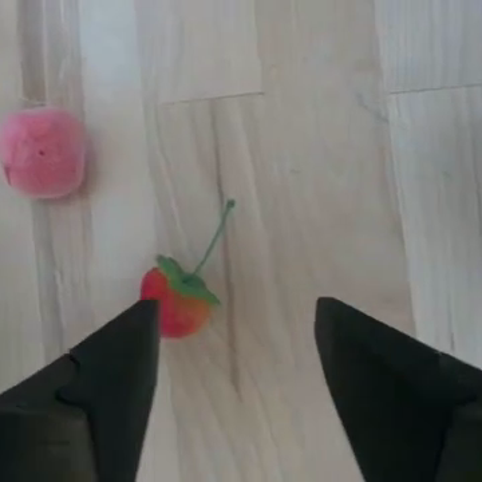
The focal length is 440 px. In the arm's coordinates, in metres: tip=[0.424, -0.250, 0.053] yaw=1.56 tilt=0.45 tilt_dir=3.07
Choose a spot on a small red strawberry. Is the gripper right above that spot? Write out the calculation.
Small red strawberry: at (176, 287)
Going straight down, the gripper lands at: (225, 310)
Offset right in the picture: about -0.018 m
Offset up in the picture: about 0.009 m
Picture right, in the arm's axes = (cos(yaw), sin(yaw)) = (cos(1.56), sin(1.56)) = (0.011, 1.000)
Picture up, in the arm's axes = (-sin(yaw), cos(yaw)) = (-1.000, 0.011)
Move = offset right * picture right + offset up * picture up = -0.018 * (0.011, 1.000) + 0.009 * (-1.000, 0.011) = (-0.009, -0.018) m
Goal = tip + move = (0.424, -0.250) + (-0.009, -0.018) = (0.415, -0.268) m
Distance to move = sqrt((-0.009)^2 + (-0.018)^2) = 0.02012 m
Lined up (within 0.02 m)? 0.02012 >= 0.02, so no
